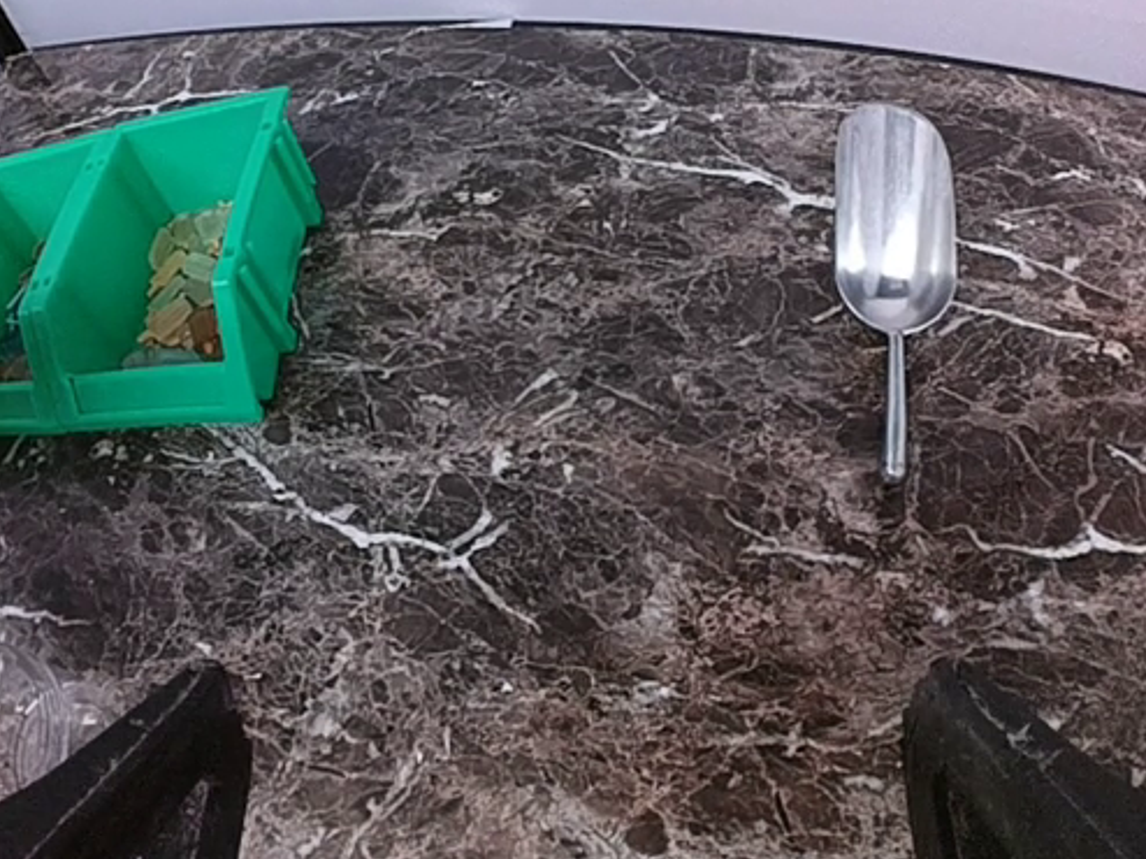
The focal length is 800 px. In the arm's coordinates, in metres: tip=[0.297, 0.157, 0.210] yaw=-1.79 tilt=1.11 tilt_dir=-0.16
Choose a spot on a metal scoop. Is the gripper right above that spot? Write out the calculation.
Metal scoop: at (896, 182)
Going straight down, the gripper lands at: (641, 796)
Offset right in the picture ≈ 0.130 m
Offset up in the picture ≈ 0.236 m
Picture right, in the arm's axes = (cos(yaw), sin(yaw)) = (cos(-1.79), sin(-1.79)) = (-0.217, -0.976)
Picture up, in the arm's axes = (-sin(yaw), cos(yaw)) = (0.976, -0.217)
Move = offset right × picture right + offset up × picture up = 0.130 × (-0.217, -0.976) + 0.236 × (0.976, -0.217) = (0.202, -0.178) m
New position = tip + move = (0.297, 0.157) + (0.202, -0.178) = (0.499, -0.021) m
Distance to move = √(0.202² + (-0.178)²) = 0.269 m
Lined up (within 0.02 m)? 0.269 ≥ 0.02, so no
